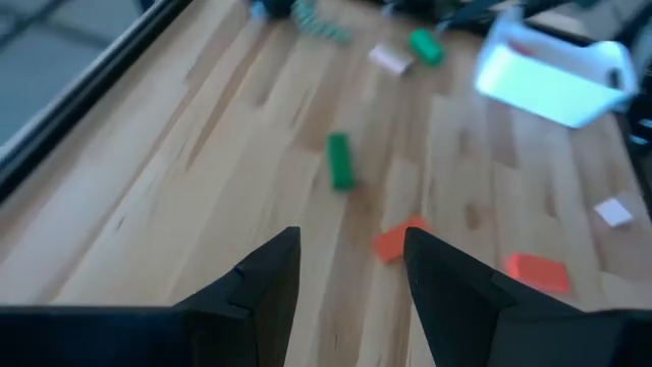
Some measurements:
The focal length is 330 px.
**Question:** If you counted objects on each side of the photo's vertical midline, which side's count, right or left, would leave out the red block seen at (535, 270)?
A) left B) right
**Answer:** A)

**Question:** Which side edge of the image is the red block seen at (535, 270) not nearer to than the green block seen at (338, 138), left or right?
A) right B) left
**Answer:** B)

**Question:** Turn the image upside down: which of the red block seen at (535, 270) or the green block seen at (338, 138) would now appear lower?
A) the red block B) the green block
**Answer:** B)

